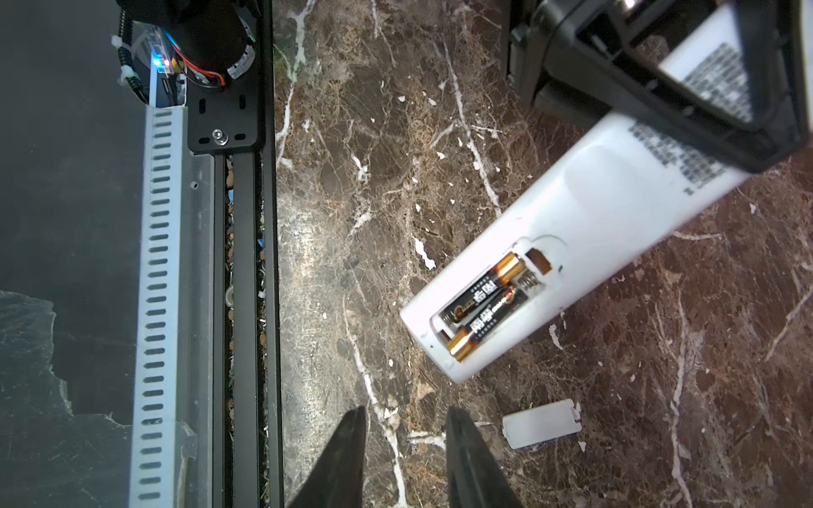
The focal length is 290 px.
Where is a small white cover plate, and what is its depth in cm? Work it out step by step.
Location: (540, 424)
Opposite edges: (503, 434), (580, 414)
Apparent span = √((580 − 503)² + (434 − 414)²) = 80 px
Physical span ≈ 6.7 cm
Distance from the camera = focal length × physical span ÷ apparent span = 290 × 6.7 ÷ 80 = 24.3 cm
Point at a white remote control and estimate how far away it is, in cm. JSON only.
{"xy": [585, 229], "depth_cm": 11.6}
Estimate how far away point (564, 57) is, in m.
0.10
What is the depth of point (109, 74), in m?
0.30
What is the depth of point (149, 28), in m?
0.29
